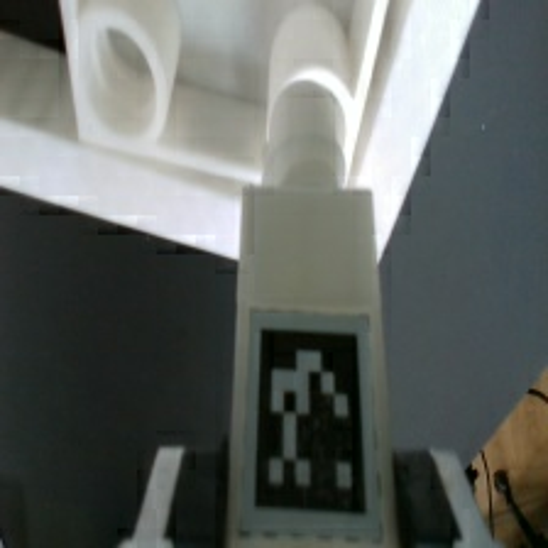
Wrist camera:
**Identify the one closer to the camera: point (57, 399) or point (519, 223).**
point (519, 223)

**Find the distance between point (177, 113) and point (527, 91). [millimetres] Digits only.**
145

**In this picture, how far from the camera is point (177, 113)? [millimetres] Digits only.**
151

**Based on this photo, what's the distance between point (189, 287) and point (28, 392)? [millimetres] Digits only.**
138

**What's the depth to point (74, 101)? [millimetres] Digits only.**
150

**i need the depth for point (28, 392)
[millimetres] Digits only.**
268

